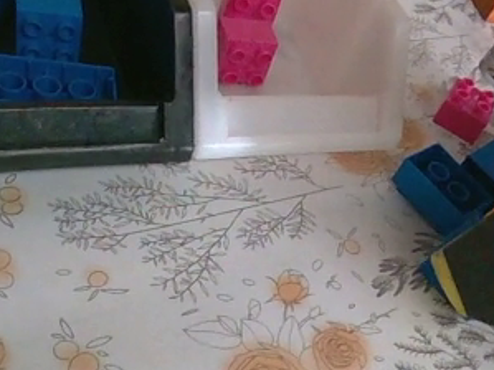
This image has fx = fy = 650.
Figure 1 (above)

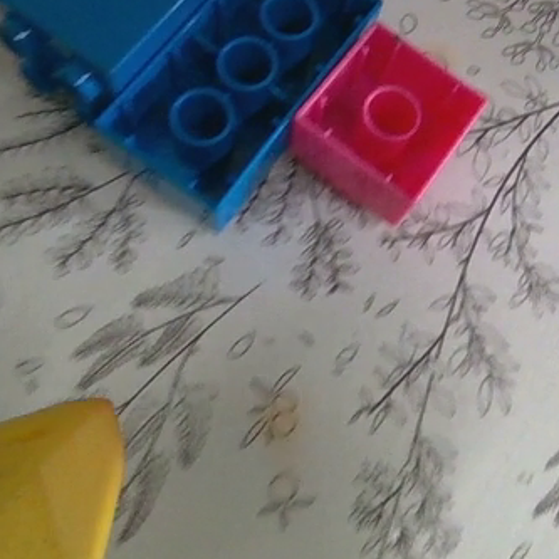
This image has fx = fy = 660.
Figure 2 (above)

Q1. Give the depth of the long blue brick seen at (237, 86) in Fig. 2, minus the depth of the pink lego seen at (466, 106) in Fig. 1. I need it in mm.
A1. -276

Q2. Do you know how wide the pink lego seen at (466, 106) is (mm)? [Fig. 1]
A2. 32

